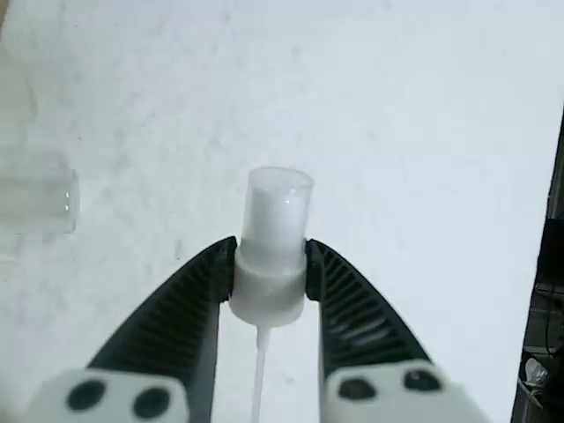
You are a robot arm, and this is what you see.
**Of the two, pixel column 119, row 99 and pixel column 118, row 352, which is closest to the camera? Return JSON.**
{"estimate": "pixel column 118, row 352"}

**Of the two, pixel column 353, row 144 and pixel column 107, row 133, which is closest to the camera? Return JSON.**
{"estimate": "pixel column 107, row 133"}

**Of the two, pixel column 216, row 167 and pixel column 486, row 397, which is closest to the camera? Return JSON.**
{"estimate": "pixel column 216, row 167"}

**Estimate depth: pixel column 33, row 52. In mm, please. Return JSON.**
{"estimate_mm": 269}

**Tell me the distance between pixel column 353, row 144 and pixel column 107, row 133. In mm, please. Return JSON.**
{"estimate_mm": 199}

